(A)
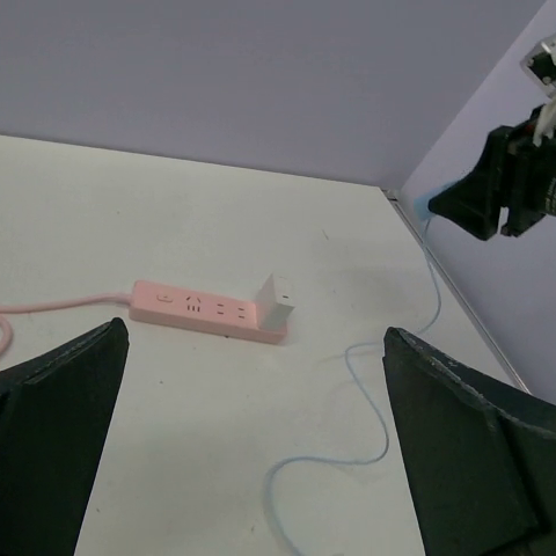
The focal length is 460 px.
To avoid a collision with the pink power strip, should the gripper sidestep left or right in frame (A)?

right

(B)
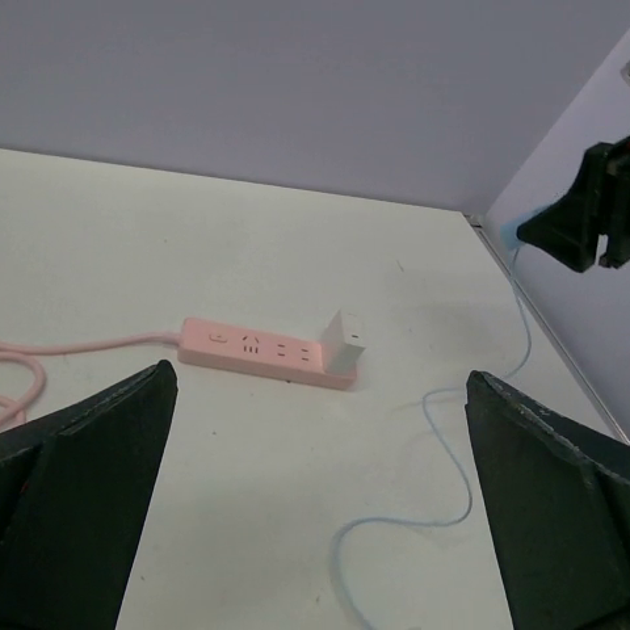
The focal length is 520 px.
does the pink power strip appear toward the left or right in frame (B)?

left

